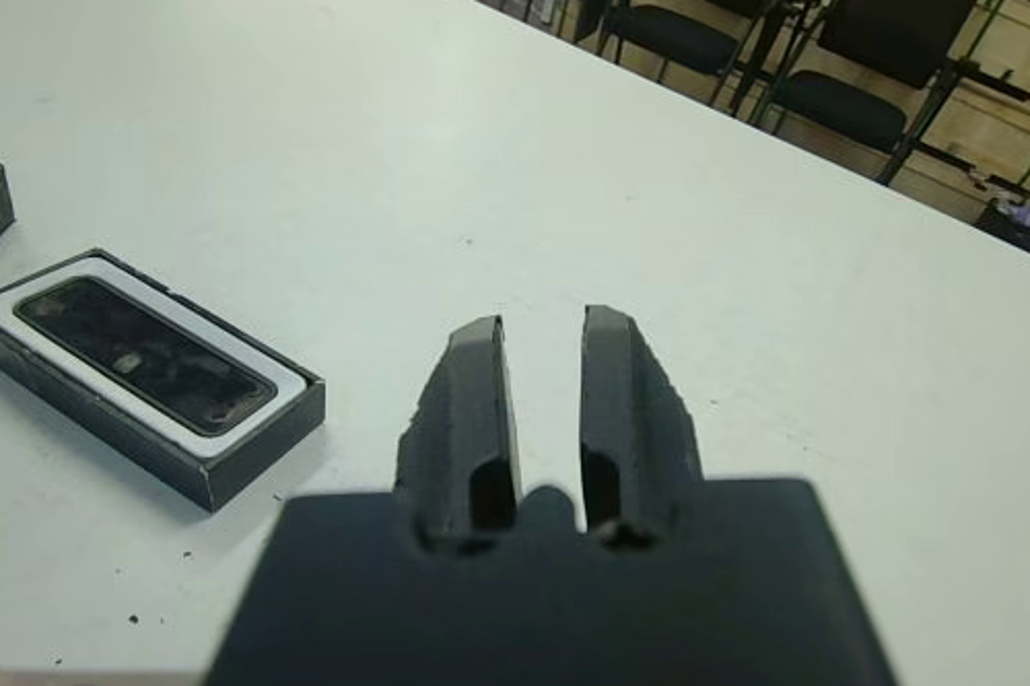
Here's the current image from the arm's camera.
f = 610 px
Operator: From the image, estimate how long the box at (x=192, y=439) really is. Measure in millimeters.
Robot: 110
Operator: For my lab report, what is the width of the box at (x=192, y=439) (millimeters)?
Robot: 52
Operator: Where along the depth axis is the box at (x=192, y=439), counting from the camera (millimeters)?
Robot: 178
